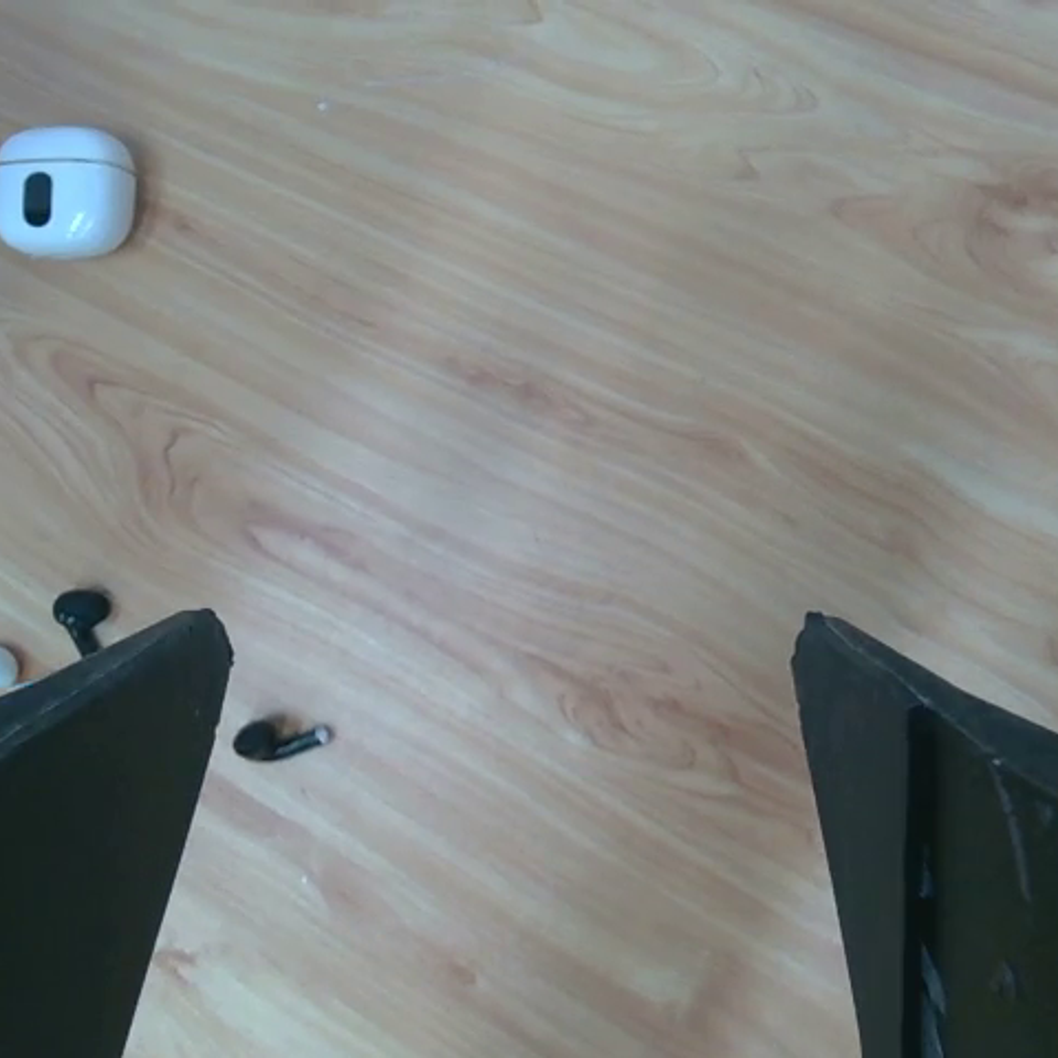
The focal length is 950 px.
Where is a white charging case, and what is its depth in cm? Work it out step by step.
Pixel: (60, 166)
Edge pixels: (63, 126), (63, 256)
Span in pixels = 256 − 126 = 130 px
Actual span ≈ 4.5 cm
Distance = focal length × actual span ÷ span in pixels = 950 × 4.5 ÷ 130 = 32.9 cm
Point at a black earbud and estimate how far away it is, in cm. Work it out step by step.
Pixel: (261, 743)
Edge pixels: (234, 740), (329, 740)
Span in pixels = 329 − 234 = 95 px
Actual span ≈ 3.4 cm
Distance = focal length × actual span ÷ span in pixels = 950 × 3.4 ÷ 95 = 34.0 cm
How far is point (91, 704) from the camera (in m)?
0.11
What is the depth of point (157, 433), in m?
0.34
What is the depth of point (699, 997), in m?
0.29
